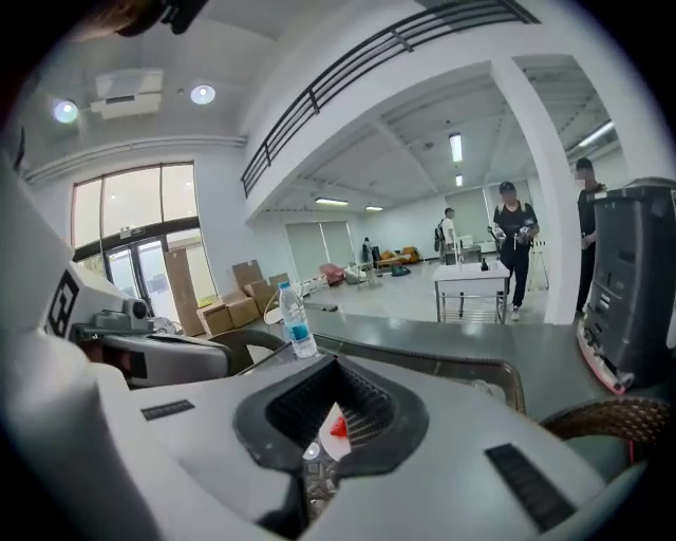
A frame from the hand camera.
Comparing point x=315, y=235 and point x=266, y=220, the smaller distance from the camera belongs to point x=266, y=220.
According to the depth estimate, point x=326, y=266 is 5.3 meters from the camera.
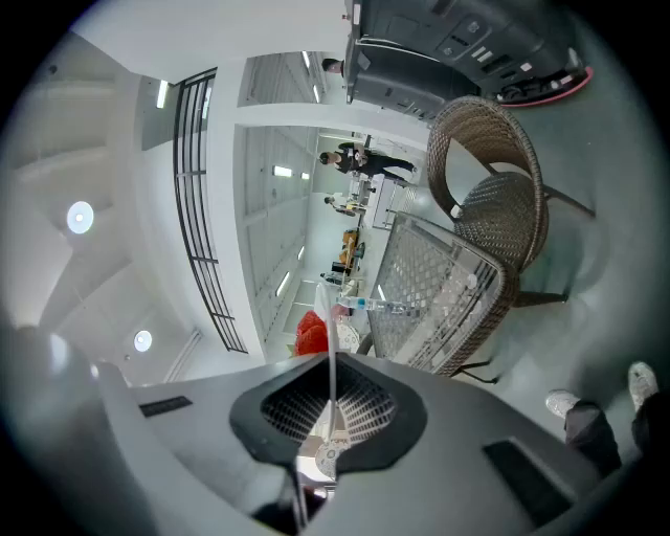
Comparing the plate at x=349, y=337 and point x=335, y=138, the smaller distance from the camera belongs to the plate at x=349, y=337.
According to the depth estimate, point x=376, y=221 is 2.0 meters from the camera.
